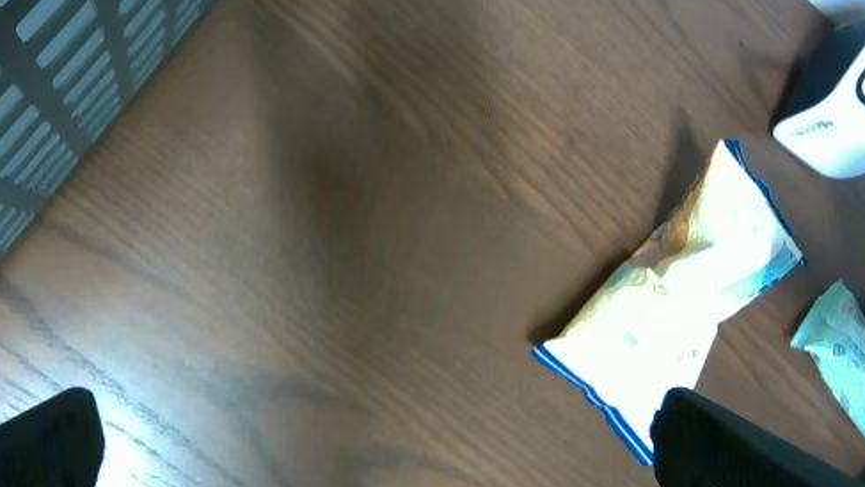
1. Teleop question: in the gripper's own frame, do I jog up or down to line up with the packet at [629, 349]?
The gripper should go down.
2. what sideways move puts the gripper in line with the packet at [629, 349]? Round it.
0.18 meters to the right, approximately.
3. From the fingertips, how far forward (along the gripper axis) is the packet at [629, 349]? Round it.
Looks like 0.25 meters.
